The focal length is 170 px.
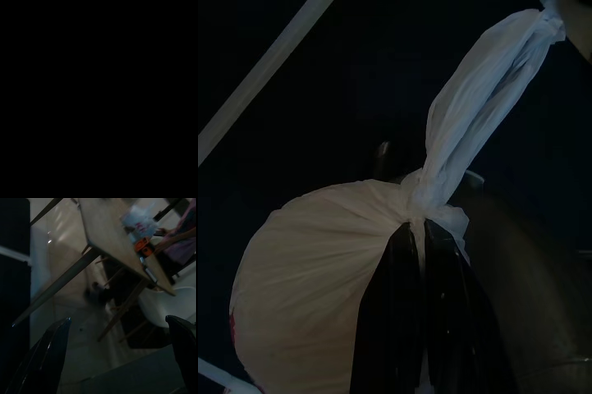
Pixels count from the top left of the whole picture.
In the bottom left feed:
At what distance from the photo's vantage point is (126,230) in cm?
94.9

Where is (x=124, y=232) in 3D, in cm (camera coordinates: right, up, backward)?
(14.7, 35.1, -91.2)

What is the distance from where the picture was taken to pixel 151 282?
0.84 metres

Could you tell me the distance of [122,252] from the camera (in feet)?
2.43

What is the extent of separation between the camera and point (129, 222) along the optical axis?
3.098 ft

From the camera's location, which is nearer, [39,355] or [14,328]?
[39,355]

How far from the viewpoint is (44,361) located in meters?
0.07

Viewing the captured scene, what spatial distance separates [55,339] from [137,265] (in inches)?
29.63

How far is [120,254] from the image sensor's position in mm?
704

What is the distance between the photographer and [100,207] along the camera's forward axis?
862 millimetres

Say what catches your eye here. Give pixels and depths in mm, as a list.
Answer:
- wooden table (111,235): 748 mm

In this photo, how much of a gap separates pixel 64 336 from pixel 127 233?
934 mm

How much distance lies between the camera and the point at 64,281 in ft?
2.38

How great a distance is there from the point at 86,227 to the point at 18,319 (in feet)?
2.04

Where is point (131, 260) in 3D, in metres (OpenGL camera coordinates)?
(0.156, 0.167, -0.767)

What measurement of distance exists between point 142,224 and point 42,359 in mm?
995

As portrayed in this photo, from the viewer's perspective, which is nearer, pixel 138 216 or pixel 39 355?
pixel 39 355
